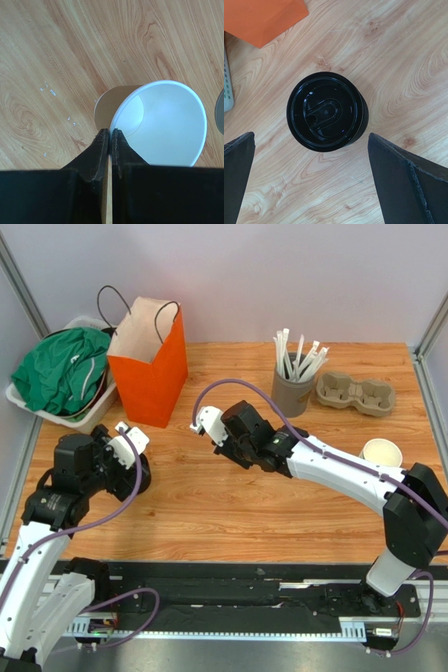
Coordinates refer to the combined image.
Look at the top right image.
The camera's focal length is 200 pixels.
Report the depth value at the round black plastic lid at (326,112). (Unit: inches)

The round black plastic lid at (326,112) sits about 9.6 inches away.

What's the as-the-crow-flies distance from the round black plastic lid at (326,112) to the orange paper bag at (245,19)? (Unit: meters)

0.179 meters or so.

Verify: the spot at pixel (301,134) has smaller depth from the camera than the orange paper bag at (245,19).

Yep.

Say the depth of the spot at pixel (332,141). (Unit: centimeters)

I'd say 22.5 centimeters.

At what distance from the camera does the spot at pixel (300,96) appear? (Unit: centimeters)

Looks like 24.1 centimeters.

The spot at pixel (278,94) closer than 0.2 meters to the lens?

Nope.

